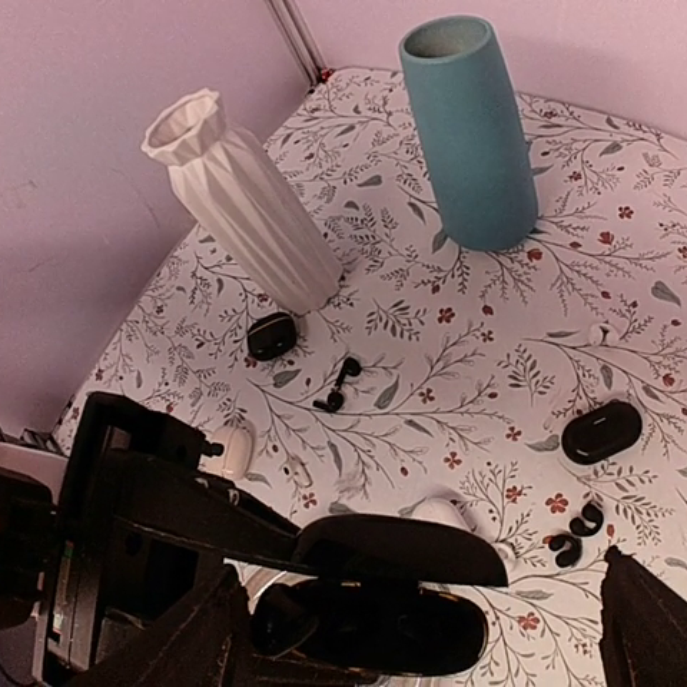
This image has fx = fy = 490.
TCP approach distance the teal cup at (x=455, y=78) - 0.29 m.
the white vase at (x=223, y=178) left/right from fingers - Left 0.14 m.
the small black case at (x=271, y=335) separation from fingertips - 0.41 m.
the teal cup at (x=455, y=78) lateral side relative to the gripper - Right.
